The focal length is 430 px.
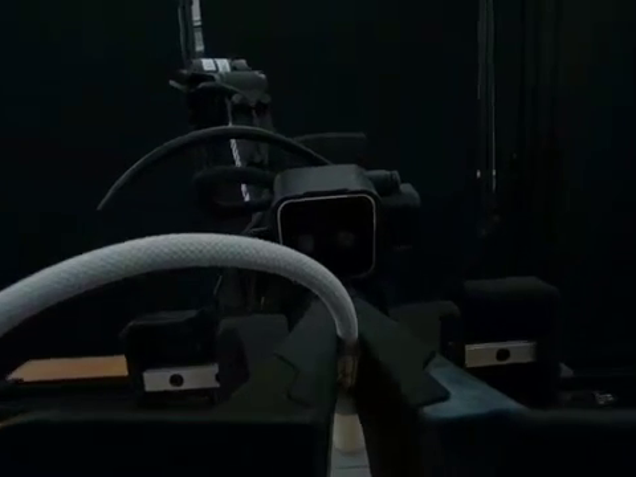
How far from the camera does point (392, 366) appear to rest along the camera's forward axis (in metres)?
0.070

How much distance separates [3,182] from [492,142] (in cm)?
114.4

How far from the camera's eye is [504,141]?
0.909m

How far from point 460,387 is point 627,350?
2.139 ft

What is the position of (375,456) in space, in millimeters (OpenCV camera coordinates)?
(10, 40, 79)

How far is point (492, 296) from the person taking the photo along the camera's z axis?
182mm

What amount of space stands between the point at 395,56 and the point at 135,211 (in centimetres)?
69.5

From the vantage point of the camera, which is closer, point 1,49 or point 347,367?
point 347,367

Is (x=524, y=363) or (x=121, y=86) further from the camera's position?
(x=121, y=86)

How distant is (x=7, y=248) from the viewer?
3.450 feet

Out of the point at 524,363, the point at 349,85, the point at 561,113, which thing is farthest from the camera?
the point at 349,85

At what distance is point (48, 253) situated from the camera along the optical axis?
1.049m

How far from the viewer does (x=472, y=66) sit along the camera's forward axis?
90.8 cm

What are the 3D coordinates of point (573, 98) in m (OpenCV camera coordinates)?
(0.480, -0.264, 0.830)

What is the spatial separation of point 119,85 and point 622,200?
1.069m

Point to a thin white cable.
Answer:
[135,265]

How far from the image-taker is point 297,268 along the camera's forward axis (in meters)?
0.078

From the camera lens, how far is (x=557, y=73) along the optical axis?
2.714 ft
